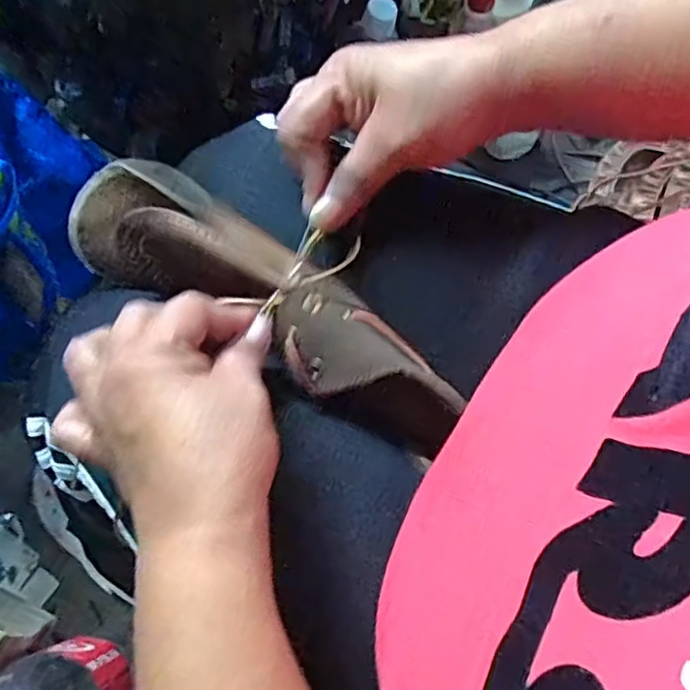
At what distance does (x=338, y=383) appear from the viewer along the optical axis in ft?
1.045

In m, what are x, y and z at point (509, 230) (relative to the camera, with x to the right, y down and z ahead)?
(0.086, -0.060, 0.340)

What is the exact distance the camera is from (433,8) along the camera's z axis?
0.728m

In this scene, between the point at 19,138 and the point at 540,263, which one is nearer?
the point at 540,263

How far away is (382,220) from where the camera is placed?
335mm

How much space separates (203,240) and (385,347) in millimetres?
103

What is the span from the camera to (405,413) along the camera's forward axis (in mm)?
342

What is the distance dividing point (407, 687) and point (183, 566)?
90mm

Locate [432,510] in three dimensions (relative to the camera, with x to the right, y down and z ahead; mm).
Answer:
(34, 65, 255)

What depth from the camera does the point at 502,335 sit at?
1.105ft

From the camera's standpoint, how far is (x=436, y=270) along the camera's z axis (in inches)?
13.42

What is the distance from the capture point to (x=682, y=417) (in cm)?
17.7

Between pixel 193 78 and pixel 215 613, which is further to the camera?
pixel 193 78

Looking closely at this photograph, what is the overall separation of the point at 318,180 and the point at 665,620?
0.244 metres

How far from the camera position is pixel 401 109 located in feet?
0.942

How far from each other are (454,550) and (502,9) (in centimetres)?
70.3

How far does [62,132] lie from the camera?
0.732 metres

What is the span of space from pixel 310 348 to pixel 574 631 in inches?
7.60

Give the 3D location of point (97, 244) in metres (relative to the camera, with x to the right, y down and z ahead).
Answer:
(-0.137, -0.055, 0.359)

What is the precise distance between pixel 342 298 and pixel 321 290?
1.2 centimetres

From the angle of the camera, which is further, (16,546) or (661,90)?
(16,546)

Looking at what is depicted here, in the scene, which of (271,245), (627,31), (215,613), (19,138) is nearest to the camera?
(215,613)

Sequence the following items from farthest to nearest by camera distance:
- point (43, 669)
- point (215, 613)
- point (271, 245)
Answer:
point (43, 669) → point (271, 245) → point (215, 613)
